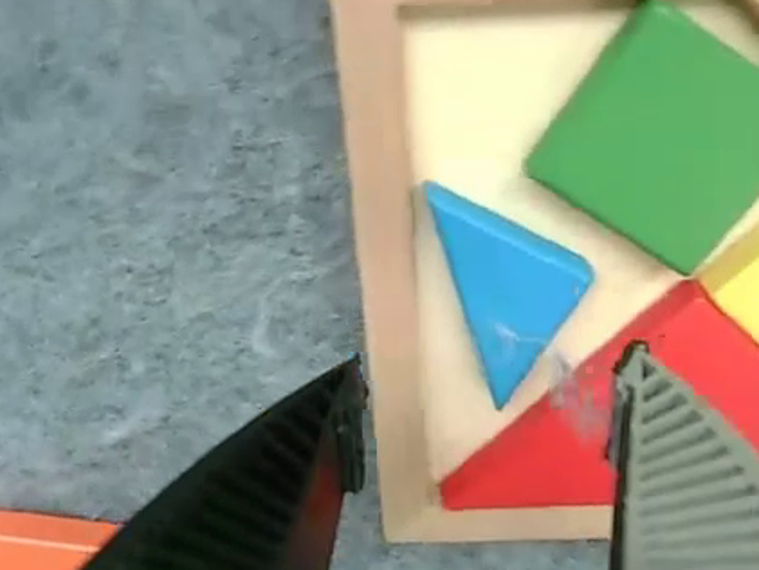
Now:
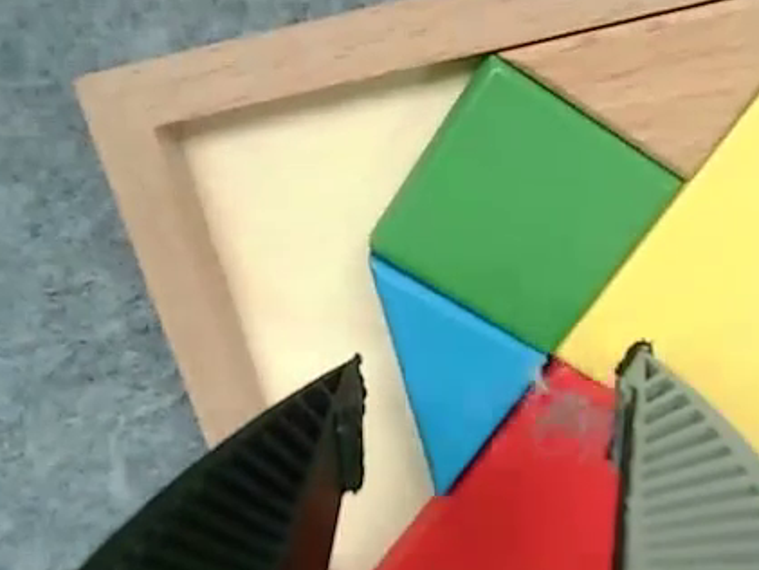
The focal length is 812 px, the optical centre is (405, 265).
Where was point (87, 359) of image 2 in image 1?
[254, 218]
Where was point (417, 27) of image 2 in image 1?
out of view
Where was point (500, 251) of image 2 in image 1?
[683, 179]
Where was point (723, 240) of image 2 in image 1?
out of view
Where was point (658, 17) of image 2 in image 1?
out of view
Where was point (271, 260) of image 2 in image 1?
[454, 154]
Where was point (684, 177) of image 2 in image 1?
out of view
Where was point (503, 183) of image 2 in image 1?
[705, 114]
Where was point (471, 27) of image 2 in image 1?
out of view
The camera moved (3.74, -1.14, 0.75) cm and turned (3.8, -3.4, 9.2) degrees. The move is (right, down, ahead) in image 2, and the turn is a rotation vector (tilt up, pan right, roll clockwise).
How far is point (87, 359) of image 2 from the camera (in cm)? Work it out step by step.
In image 1: (254, 218)
Lens distortion: small
With the camera's turn undone = (254, 218) rotated by (-3.8, 3.4, -9.2) degrees = (302, 293)
Shift in x = 302 - 87 = 215 px
Pixels from centre = 302 - 405 = -103 px
Depth = (focal length * move right - pixels from centre * move ahead) / shift = (812 * 3.74 - (-103) * 0.75) / 215 = (3036.88 - (-77.25)) / 215 = 3114.13 / 215 = 14.5 cm
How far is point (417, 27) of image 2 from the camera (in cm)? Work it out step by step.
In image 1: out of view, so can't triangulate
Estimated depth ≈ 11.7 cm
